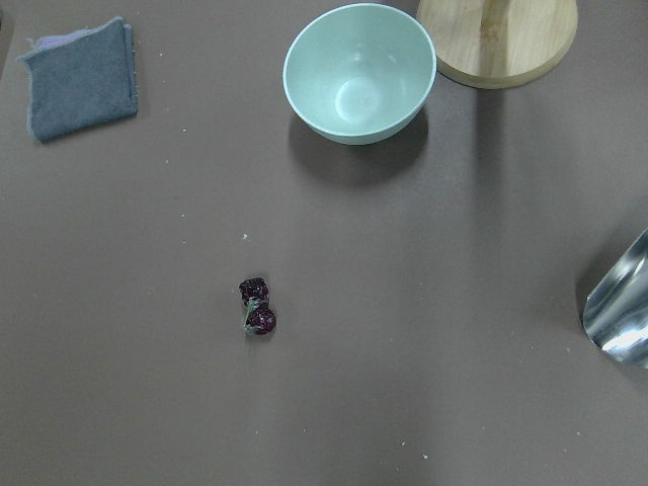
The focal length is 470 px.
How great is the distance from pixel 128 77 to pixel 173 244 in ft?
0.654

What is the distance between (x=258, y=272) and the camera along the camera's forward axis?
435 millimetres

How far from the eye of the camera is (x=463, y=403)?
376mm

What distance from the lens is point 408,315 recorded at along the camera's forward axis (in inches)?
15.80

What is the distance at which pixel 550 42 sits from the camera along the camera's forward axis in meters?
0.432

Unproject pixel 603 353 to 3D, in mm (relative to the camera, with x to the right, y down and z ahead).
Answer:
(219, 88, 367)

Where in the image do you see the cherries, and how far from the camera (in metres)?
[257, 308], 0.408 metres

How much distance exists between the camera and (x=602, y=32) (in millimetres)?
437

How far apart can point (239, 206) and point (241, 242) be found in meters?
0.037

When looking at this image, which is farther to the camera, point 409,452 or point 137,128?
point 137,128

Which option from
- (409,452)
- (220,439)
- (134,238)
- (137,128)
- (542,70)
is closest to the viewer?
(409,452)

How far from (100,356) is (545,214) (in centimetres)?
42.4

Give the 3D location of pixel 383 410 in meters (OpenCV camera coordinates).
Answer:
(0.048, 0.139, 0.385)

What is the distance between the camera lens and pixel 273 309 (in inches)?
16.66

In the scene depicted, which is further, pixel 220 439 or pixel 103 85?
pixel 103 85

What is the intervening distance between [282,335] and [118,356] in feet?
0.520

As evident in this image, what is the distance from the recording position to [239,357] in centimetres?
41.7

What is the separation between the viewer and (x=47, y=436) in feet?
1.409
